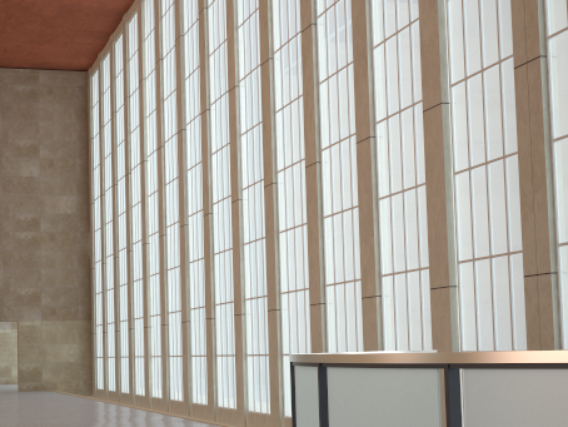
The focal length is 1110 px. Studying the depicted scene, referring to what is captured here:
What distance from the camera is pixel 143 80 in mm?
46944

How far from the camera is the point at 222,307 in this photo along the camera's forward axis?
35.9 meters

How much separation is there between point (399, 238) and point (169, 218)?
20519 mm

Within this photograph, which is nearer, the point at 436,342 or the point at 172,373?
the point at 436,342

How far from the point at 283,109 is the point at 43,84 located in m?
32.1

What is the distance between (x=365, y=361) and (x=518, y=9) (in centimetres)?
1122

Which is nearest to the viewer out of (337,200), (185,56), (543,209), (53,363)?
(543,209)

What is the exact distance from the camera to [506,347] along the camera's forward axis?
766 inches

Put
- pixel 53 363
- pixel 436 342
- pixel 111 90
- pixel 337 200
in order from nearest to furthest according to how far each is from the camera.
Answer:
1. pixel 436 342
2. pixel 337 200
3. pixel 111 90
4. pixel 53 363

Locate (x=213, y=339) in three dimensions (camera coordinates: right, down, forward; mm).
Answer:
(-2338, 4177, 36374)

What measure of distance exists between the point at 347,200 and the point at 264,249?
20.2 ft

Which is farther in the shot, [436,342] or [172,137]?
[172,137]

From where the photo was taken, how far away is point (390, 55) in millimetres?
24055

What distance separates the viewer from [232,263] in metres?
34.9

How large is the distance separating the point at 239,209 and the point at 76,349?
27.5m

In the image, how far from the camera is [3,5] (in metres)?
48.7

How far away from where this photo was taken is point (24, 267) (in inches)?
2286

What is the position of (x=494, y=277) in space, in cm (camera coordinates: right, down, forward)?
(369, 113, 1985)

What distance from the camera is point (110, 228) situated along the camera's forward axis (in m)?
54.4

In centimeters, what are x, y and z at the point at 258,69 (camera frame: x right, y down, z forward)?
(-77, -418, 3257)

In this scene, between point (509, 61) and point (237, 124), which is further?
point (237, 124)

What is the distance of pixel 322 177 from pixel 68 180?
112 feet

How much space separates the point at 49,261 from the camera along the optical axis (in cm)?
5855
